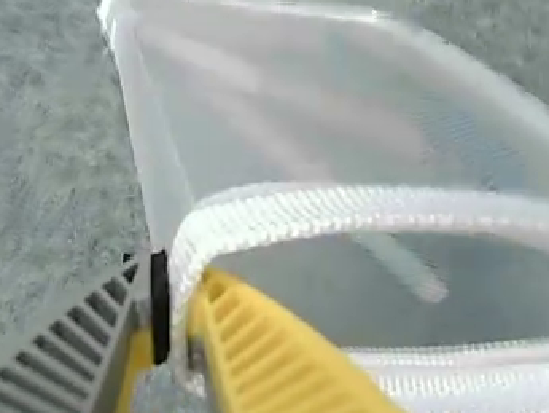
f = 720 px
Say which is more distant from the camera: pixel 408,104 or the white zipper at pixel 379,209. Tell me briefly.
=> Pixel 408,104 is deeper.
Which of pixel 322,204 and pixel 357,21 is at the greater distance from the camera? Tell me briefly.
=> Pixel 357,21 is further away.
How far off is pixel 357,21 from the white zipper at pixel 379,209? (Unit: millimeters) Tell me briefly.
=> roughly 200mm
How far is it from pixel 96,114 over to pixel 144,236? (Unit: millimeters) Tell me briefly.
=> Just about 54mm.
